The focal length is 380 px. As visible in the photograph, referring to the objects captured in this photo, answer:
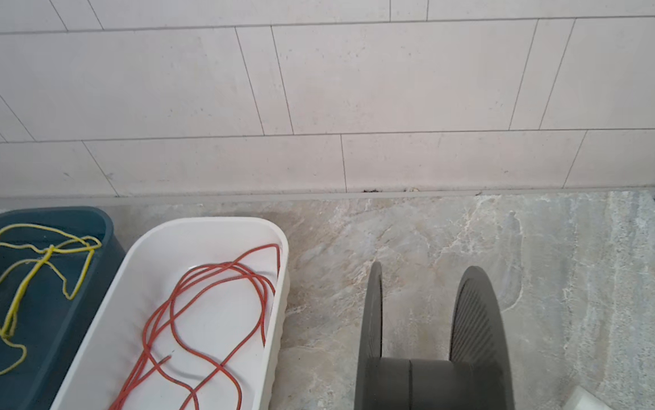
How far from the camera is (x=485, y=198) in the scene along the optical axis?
49.0cm

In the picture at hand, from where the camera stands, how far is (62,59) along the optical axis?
0.480m

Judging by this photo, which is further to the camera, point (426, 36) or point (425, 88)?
point (425, 88)

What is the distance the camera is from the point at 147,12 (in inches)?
17.13

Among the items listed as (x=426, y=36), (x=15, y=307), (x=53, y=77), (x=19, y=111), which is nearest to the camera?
(x=426, y=36)

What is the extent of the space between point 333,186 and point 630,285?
38.7 centimetres

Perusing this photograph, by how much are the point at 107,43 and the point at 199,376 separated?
340 mm

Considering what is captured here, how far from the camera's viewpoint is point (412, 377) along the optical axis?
0.682 ft

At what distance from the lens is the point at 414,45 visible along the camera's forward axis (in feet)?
1.381

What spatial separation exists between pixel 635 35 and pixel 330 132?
346 mm

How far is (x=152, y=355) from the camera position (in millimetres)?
400

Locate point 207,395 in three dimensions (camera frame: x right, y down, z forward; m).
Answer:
(-0.111, 0.170, 0.363)

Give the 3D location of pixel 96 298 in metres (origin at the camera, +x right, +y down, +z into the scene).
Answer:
(-0.225, 0.089, 0.405)

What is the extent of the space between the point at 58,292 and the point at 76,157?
184mm

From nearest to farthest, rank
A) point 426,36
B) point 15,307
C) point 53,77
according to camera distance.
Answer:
point 426,36 < point 15,307 < point 53,77

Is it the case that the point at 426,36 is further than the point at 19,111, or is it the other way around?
the point at 19,111

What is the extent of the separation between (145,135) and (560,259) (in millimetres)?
532

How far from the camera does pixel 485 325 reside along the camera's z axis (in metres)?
0.174

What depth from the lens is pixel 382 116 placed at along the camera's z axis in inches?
18.90

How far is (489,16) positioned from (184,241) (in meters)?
0.390

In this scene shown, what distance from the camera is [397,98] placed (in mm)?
461

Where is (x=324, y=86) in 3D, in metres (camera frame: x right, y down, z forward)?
(0.000, -0.123, 0.463)
